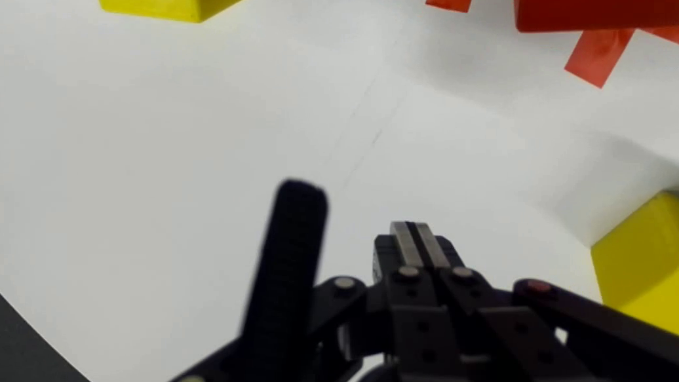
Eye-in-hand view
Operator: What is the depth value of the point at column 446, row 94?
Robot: It's 224mm away.
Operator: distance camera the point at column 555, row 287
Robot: Its depth is about 120mm.
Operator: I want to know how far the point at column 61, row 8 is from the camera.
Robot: Estimated at 254mm.
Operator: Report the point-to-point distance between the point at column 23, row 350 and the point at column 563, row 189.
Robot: Looks like 3010mm.
